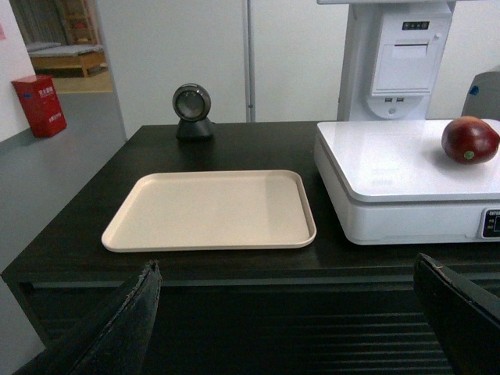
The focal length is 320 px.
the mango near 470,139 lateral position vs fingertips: 0.27 meters to the right
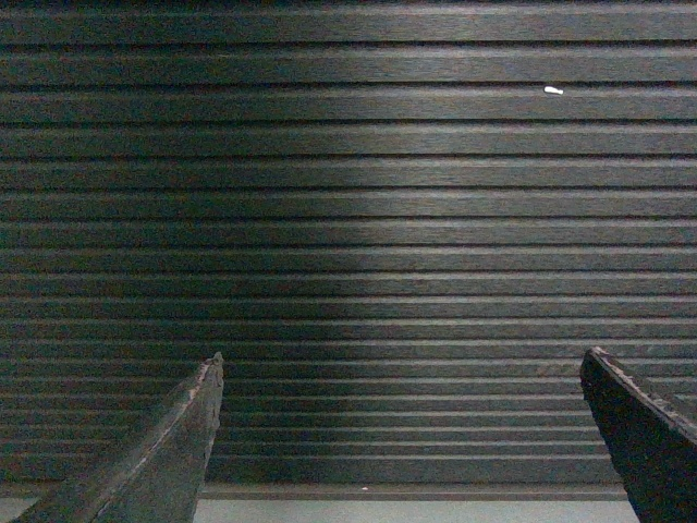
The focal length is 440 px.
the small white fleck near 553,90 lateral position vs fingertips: 0.11 meters to the right
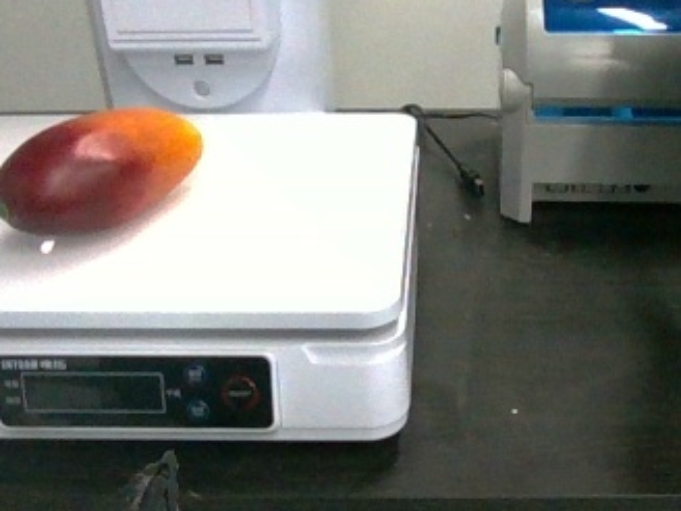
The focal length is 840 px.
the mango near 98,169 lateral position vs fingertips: 0.18 meters to the left
